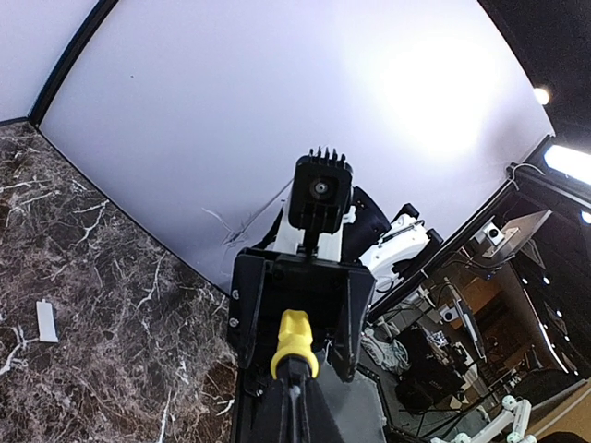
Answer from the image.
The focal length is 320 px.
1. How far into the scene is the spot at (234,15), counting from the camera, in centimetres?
about 56.0 cm
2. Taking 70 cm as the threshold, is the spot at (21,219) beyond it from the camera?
no
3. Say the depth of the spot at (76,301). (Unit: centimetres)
about 39.1 cm
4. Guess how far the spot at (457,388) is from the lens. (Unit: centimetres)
about 305.2 cm
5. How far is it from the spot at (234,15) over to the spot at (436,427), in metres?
about 3.961 m
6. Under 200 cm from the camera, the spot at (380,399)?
yes
